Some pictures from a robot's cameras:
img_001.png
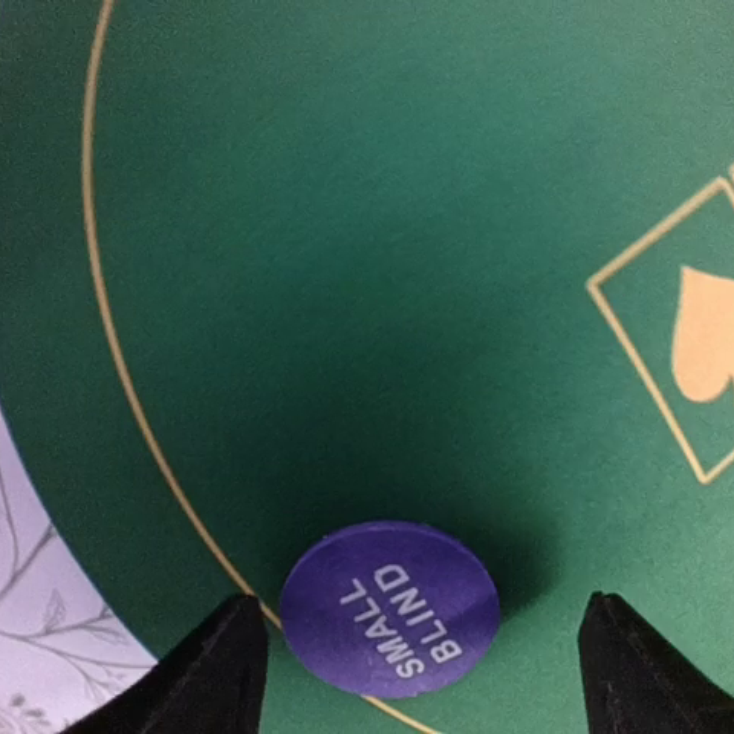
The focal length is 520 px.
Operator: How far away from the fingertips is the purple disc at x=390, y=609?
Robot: Approximately 0.9 centimetres.
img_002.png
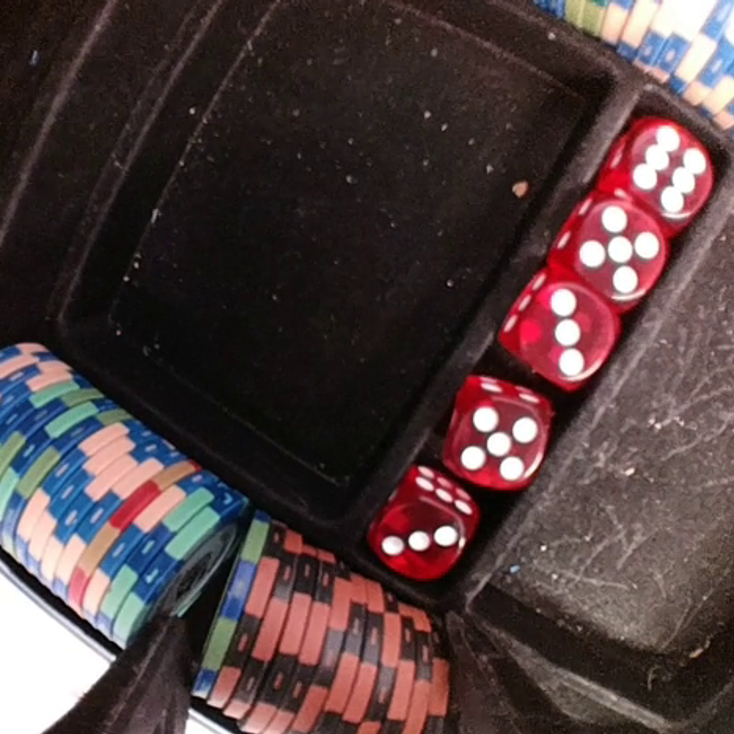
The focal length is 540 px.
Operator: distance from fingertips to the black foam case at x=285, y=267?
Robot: That's about 7.3 centimetres.
